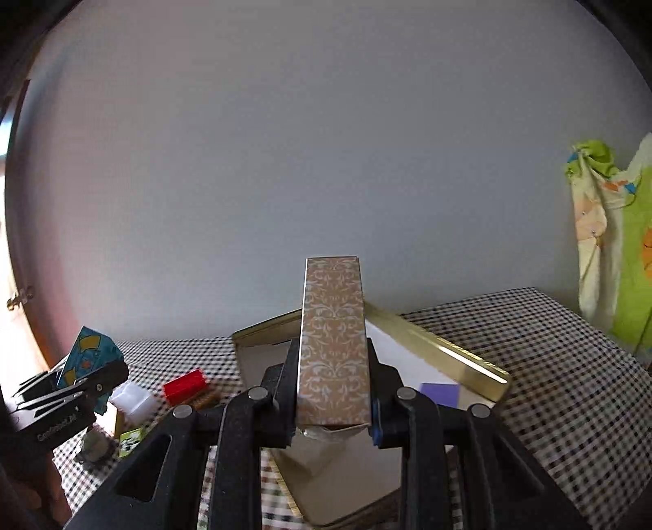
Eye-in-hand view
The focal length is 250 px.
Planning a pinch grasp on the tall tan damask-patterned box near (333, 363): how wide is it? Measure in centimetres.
about 2.6 cm
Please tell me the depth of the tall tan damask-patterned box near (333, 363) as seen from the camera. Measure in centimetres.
about 9.1 cm
